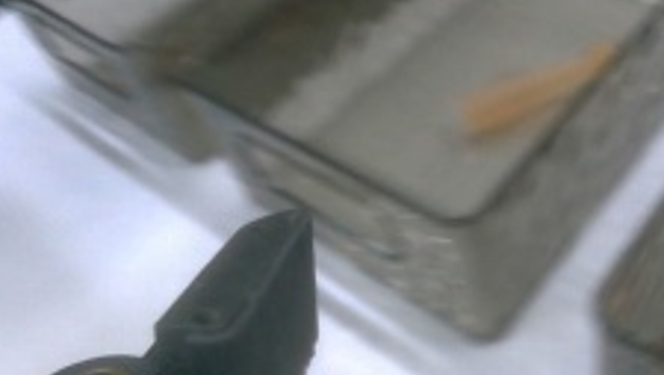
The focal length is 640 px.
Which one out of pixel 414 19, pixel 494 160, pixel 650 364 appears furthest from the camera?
pixel 414 19

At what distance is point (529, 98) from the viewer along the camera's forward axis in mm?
303

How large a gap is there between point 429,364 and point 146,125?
0.209 metres

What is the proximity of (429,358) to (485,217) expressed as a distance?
0.255 feet

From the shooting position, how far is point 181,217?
0.326 metres

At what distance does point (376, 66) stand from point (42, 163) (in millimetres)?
192

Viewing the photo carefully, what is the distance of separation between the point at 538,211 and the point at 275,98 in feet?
0.485

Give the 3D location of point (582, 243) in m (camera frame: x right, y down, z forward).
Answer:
(0.102, 0.023, 0.249)

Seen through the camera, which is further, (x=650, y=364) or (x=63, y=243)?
(x=63, y=243)

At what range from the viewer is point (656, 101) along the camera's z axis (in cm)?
25.4

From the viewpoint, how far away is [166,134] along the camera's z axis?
34.7cm

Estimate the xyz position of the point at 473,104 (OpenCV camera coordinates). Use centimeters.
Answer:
(7.0, -4.1, 31.2)

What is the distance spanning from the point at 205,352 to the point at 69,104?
0.384 metres

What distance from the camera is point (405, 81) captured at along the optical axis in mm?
345

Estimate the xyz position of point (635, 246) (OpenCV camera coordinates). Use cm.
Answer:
(7.9, 1.5, 15.7)

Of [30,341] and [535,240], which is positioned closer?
[535,240]

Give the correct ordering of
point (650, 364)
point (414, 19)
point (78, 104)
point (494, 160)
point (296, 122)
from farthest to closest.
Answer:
point (78, 104), point (414, 19), point (296, 122), point (494, 160), point (650, 364)

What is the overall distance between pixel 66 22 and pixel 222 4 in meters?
0.073

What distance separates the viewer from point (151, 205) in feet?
1.109

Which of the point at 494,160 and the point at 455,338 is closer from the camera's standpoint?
the point at 455,338

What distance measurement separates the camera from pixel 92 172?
36.7 cm

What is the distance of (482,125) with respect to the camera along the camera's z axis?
0.305m

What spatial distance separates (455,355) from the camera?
234 millimetres
